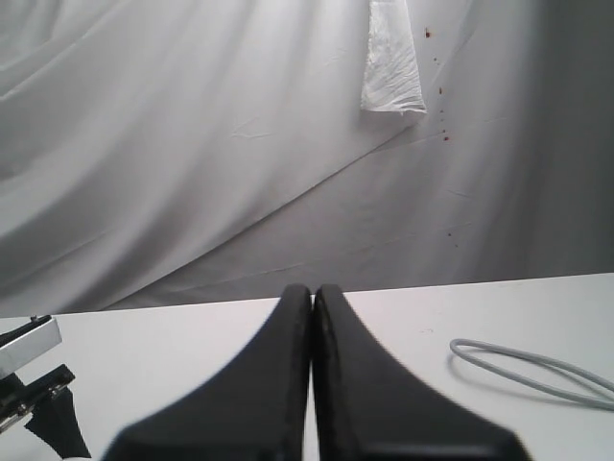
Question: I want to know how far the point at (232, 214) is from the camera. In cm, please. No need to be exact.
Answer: 123 cm

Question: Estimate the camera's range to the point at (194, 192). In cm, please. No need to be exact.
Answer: 123 cm

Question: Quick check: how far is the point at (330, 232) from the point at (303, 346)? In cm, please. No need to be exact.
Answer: 113 cm

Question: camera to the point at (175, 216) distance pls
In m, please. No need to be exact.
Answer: 1.24 m

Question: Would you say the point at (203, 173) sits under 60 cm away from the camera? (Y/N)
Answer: N

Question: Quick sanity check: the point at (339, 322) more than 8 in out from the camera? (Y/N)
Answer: N

